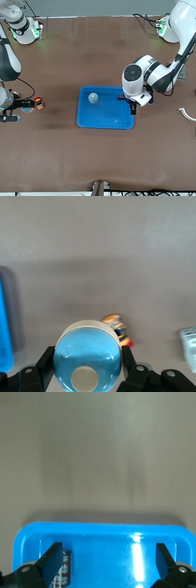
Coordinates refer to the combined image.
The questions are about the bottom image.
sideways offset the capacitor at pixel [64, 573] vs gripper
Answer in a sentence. The TCP must translate sideways to align with the capacitor at pixel [64, 573], by 6.6 cm to the left.
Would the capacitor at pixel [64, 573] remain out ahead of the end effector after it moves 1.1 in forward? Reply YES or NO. YES.
